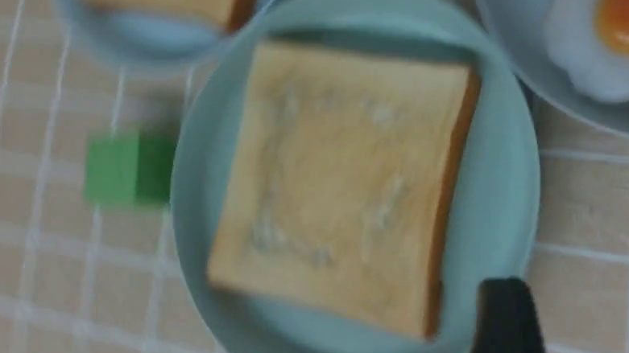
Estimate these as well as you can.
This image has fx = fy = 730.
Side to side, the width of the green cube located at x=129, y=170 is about 4.5 centimetres.
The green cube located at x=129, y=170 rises 3.4 centimetres from the table.
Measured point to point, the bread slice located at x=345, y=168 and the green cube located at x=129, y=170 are 11.9 centimetres apart.
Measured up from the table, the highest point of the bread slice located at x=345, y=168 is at 2.8 centimetres.
